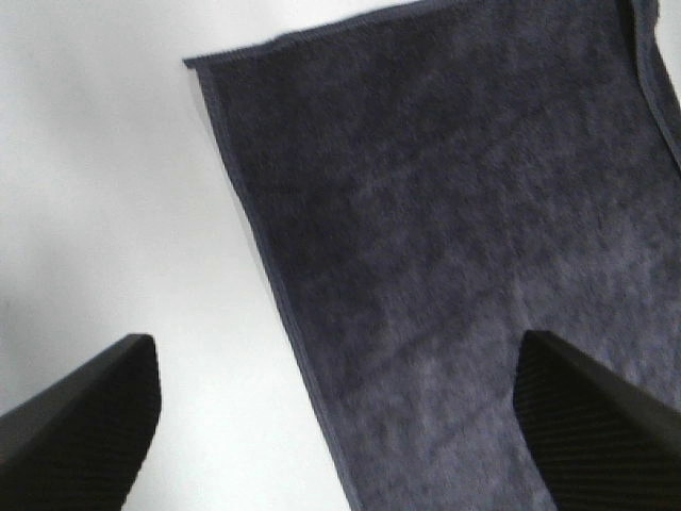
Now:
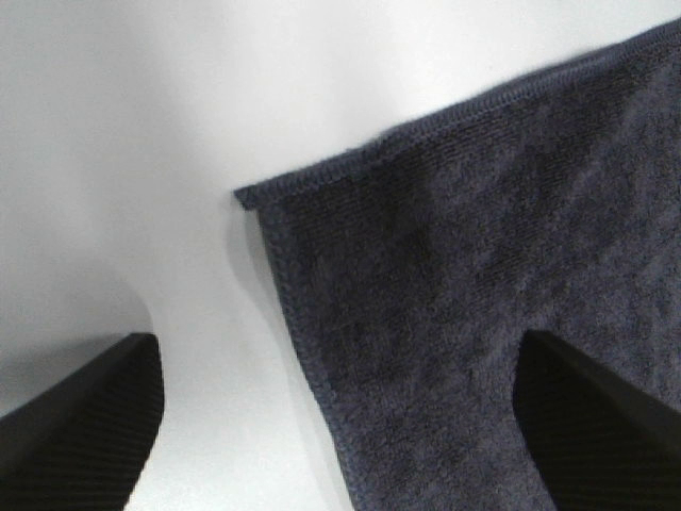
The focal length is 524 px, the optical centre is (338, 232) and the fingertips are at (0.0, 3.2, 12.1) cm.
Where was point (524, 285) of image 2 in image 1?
[384, 148]
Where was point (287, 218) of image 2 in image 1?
[214, 77]
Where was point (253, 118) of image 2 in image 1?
[193, 19]
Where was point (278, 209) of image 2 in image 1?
[207, 70]
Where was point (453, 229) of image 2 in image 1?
[329, 102]
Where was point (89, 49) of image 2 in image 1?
out of view
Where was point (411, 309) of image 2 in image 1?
[301, 150]
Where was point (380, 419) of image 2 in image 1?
[282, 218]
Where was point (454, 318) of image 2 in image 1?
[333, 162]
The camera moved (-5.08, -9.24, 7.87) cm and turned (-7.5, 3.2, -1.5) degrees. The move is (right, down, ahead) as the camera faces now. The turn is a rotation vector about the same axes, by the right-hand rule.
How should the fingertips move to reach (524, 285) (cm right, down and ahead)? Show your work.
In image 1: (384, 148)
Lens distortion: small
Without the rotation = (384, 148) rotated by (7.5, -3.2, 1.5) degrees = (359, 77)
Parallax in y = 77 - 285 = -208 px
Pixels from centre = 77 - 232 = -155 px
Depth = (focal length × move down - pixels from centre × move ahead) / parallax = (524 × (-9.24) - (-155) × 7.87) / (-208) = (-4841.76 - (-1219.85)) / (-208) = -3621.91 / (-208) = 17.4 cm
Right of the camera = (x - centre x) × depth / focal length = (524 - 338) × 17.4 / 524 = 6.2 cm
Down from the camera = (y - centre y) × depth / focal length = (285 - 232) × 17.4 / 524 = 1.8 cm
From the fingertips = (right, down, depth) - fingertips = (6.2, 1.8, 17.4) - (0.0, 3.2, 12.1) = (6.2, -1.4, 5.3) cm
If I closed now, would that point be between the fingertips? no
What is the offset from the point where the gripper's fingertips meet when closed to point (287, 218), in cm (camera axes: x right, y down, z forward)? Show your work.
In image 1: (214, 77)
Lens distortion: small
Without the rotation = (214, 77) rotated by (7.5, -3.2, 1.5) degrees = (181, -8)
Parallax in y = -8 - 218 = -226 px
Pixels from centre = -8 - 232 = -240 px
Depth = (focal length × move down - pixels from centre × move ahead) / parallax = (524 × (-9.24) - (-240) × 7.87) / (-226) = (-4841.76 - (-1888.8)) / (-226) = -2952.96 / (-226) = 13.1 cm
Right of the camera = (x - centre x) × depth / focal length = (287 - 338) × 13.1 / 524 = -1.3 cm
Down from the camera = (y - centre y) × depth / focal length = (218 - 232) × 13.1 / 524 = -0.4 cm
From the fingertips = (right, down, depth) - fingertips = (-1.3, -0.4, 13.1) - (0.0, 3.2, 12.1) = (-1.3, -3.6, 1.0) cm
If I closed now, would that point be between the fingertips? no
